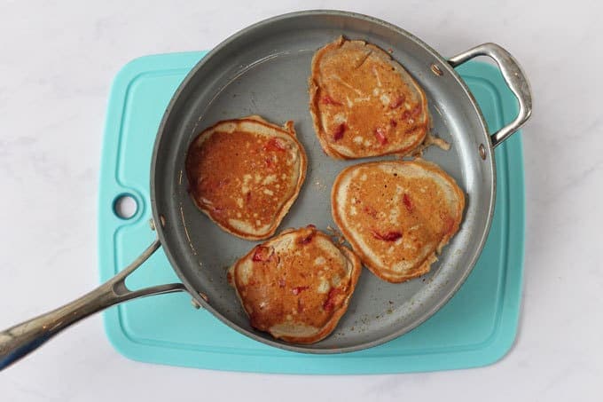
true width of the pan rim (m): 0.306
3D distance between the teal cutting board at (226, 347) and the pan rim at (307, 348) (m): 0.087
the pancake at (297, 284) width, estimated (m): 0.117
